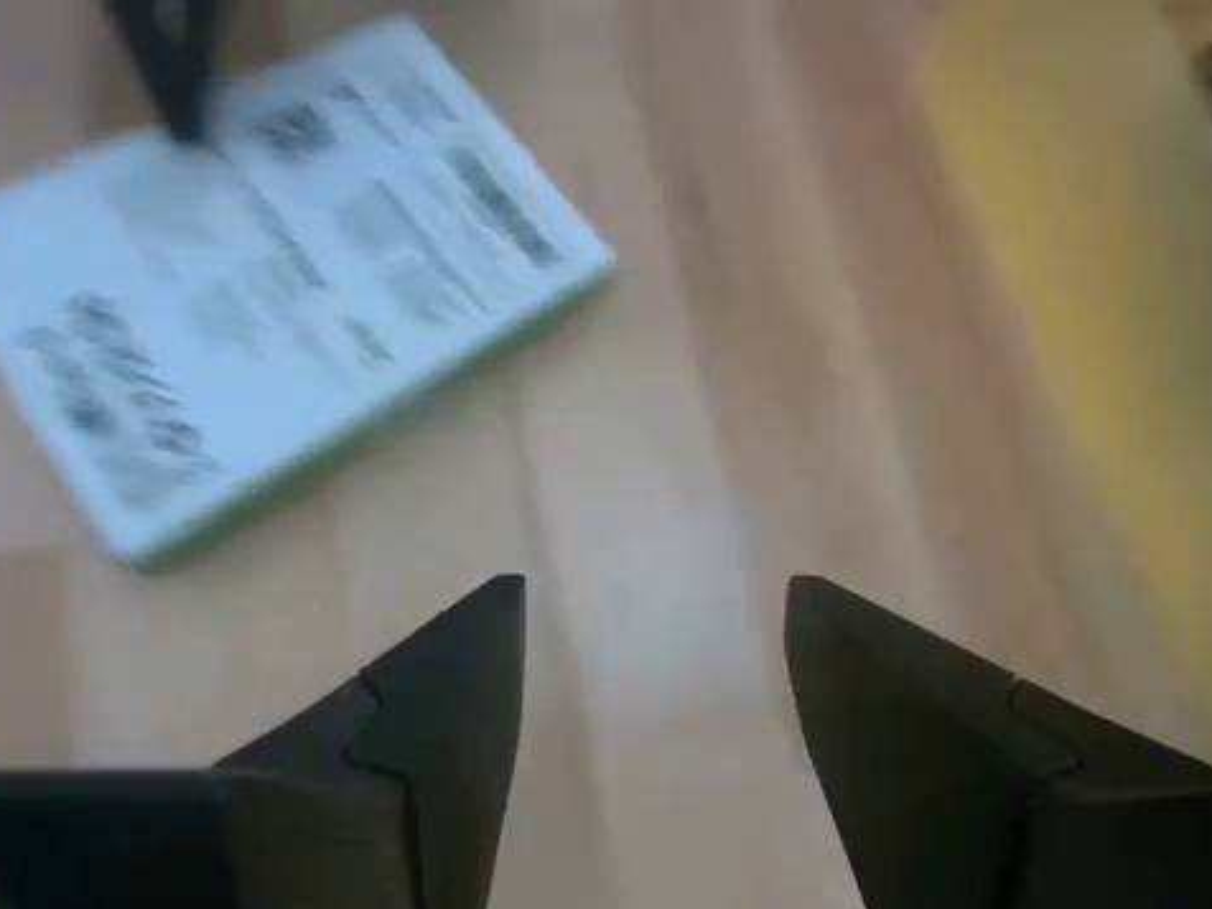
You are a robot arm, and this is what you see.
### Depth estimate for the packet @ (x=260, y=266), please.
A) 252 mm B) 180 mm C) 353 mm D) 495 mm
B

